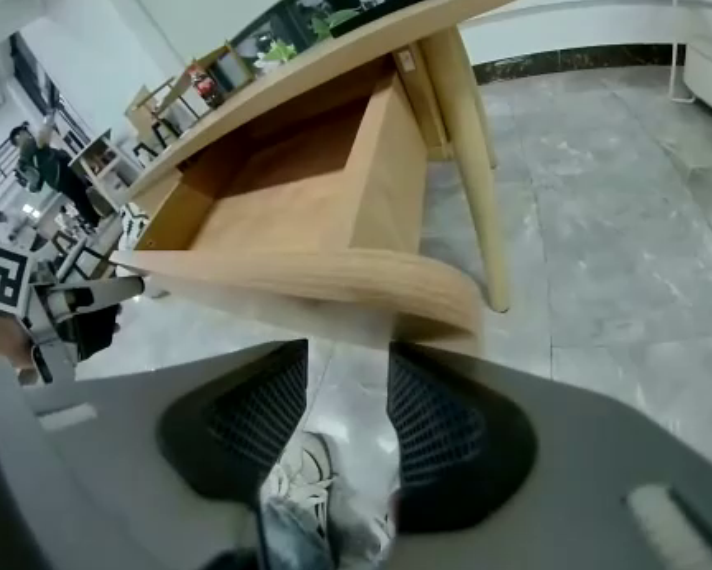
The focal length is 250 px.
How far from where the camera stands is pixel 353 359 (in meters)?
0.490

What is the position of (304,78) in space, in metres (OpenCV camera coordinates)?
(-0.032, -0.124, 0.115)

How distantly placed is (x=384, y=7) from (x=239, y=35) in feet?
5.086

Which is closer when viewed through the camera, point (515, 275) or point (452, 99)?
point (452, 99)

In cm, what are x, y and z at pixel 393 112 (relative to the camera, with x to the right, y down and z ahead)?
(2.4, -10.5, 12.9)

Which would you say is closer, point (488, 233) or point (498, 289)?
point (488, 233)

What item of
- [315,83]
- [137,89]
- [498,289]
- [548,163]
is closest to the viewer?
[315,83]

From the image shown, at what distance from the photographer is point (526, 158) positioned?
0.508 meters

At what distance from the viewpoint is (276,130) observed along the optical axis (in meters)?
0.343

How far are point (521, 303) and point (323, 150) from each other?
15.59 inches

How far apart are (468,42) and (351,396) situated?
1213mm

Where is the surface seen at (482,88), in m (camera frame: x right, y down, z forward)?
(0.539, -0.776, 0.745)

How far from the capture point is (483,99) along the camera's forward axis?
703 mm

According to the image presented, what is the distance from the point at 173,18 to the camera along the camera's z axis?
2.509 ft

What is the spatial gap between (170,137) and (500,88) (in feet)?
6.505

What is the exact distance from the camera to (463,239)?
0.498 m

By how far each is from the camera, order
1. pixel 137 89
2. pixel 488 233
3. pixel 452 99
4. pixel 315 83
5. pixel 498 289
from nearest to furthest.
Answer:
pixel 315 83, pixel 452 99, pixel 488 233, pixel 498 289, pixel 137 89

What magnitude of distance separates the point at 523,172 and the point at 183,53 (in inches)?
84.49

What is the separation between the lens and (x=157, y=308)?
966 millimetres

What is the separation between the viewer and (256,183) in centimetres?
29.9

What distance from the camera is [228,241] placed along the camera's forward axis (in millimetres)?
262

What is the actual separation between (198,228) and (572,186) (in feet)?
2.392

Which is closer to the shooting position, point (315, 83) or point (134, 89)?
point (315, 83)
